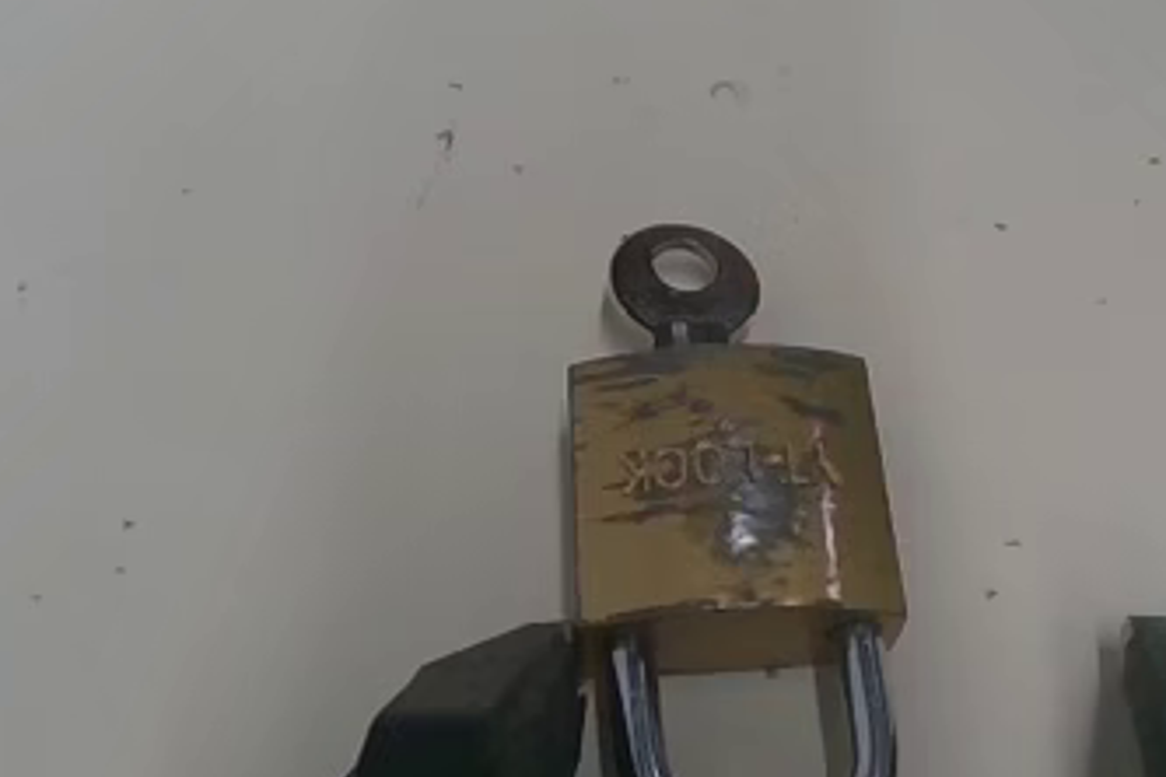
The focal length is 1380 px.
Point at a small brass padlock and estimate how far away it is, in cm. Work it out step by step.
Location: (730, 502)
Opposite edges: (577, 558), (896, 546)
Size in pixels = sqrt((896 - 577)^2 + (558 - 546)^2) = 319 px
True size ≈ 2.3 cm
Depth = focal length * true size / size in pixels = 1380 * 2.3 / 319 = 9.9 cm
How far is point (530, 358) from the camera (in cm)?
11.9
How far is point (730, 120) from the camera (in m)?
0.134
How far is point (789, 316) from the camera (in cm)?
12.2
